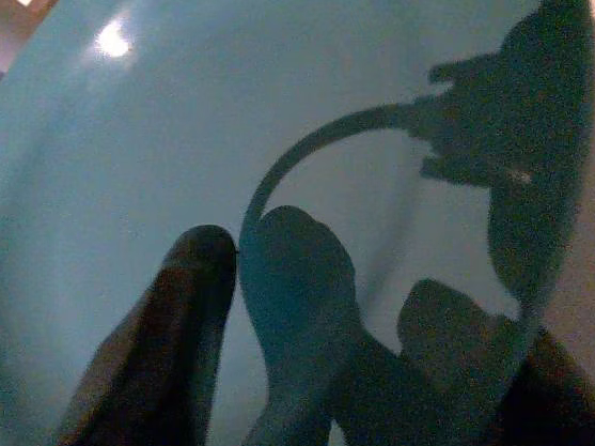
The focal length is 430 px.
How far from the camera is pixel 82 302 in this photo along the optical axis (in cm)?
15.3

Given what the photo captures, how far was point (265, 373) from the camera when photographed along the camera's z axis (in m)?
0.102

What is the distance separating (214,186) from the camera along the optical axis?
135mm

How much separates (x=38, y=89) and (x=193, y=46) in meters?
0.074

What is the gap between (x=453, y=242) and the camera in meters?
0.076

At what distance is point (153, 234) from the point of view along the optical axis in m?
0.144

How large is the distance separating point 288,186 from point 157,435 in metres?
0.075

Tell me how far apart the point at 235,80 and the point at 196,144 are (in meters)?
0.026

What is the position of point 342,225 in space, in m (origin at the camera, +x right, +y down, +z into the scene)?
(0.011, 0.000, 0.104)

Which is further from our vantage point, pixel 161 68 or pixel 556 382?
pixel 161 68

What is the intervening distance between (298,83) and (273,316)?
0.068 m

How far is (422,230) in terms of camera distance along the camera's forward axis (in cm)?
8.3

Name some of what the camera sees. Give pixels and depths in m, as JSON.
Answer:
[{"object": "plate", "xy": [154, 126], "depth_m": 0.163}]

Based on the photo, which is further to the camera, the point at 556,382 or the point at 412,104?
the point at 412,104

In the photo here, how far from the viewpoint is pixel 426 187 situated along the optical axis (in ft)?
0.284

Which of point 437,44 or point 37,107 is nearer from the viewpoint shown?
point 437,44

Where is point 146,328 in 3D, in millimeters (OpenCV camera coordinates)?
(-23, 16, 67)

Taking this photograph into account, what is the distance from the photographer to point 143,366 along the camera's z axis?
6.1cm
